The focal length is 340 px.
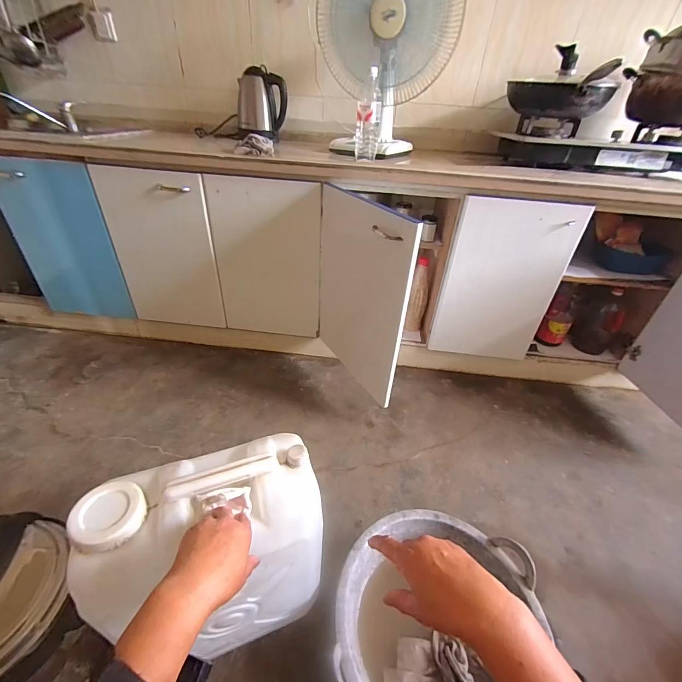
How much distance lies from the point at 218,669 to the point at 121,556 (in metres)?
0.396

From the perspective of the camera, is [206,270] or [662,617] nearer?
[662,617]

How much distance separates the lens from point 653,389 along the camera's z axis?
1.153 m

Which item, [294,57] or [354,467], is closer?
[354,467]

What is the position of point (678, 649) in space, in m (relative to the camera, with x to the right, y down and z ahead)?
(0.693, 0.633, 0.689)

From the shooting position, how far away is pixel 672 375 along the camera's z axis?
3.599ft

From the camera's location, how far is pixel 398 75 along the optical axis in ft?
3.419

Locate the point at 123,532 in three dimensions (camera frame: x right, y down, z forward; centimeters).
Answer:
(-27.6, 24.2, 42.6)

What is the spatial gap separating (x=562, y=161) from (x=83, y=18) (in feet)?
5.701

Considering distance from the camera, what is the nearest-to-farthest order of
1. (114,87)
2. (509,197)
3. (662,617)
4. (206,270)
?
(662,617) < (509,197) < (206,270) < (114,87)

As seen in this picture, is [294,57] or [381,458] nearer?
[381,458]

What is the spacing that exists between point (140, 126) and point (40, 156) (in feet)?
1.617

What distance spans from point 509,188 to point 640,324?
0.713 meters

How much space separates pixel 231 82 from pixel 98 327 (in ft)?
3.622

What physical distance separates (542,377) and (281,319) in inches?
41.73

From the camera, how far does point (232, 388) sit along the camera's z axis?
121.2 cm

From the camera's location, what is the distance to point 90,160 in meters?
1.055

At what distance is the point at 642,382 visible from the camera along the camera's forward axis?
1186mm

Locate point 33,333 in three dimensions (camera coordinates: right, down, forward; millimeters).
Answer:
(-1226, -29, 1342)

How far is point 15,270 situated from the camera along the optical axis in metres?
1.395

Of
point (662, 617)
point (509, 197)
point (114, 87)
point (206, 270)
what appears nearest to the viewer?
point (662, 617)

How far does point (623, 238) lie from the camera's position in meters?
1.138

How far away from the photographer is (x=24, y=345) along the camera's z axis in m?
1.271
